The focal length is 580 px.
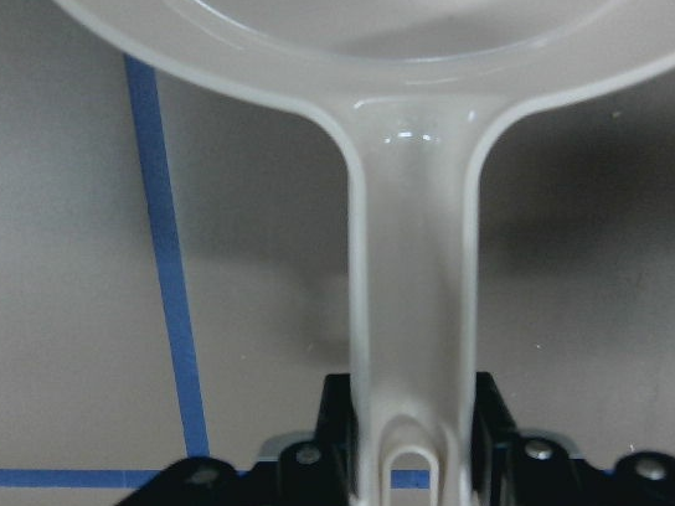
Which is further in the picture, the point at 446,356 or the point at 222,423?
the point at 222,423

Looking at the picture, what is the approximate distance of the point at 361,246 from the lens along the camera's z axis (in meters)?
0.15

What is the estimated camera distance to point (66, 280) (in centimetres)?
22.7

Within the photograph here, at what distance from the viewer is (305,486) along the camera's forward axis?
3.80 inches

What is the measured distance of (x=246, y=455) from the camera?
247 mm

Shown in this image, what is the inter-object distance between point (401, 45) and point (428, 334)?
9.6 cm

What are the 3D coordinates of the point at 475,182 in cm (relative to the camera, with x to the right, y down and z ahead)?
(3.5, -1.8, 14.7)

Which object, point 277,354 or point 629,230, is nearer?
point 629,230

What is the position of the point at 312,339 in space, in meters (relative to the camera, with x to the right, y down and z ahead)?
(-0.010, 0.034, 0.227)

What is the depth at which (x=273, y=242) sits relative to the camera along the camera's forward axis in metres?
0.22

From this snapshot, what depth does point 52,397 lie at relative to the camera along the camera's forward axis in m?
0.24

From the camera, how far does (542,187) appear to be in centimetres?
20.2

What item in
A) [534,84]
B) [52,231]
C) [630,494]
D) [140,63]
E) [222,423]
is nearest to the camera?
[630,494]

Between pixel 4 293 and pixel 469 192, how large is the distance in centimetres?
18.5

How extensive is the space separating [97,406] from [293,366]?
85mm

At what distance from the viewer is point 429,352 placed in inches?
5.86

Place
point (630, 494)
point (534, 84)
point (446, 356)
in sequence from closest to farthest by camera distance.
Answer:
point (630, 494)
point (446, 356)
point (534, 84)

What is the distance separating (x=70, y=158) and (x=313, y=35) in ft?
0.32

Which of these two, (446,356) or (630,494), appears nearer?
(630,494)

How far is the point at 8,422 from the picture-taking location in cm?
25.0

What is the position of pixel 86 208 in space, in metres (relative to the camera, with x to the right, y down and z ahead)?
(-0.091, -0.016, 0.217)

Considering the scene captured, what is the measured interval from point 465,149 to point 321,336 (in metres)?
0.10

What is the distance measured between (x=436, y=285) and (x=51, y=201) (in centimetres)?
14.9
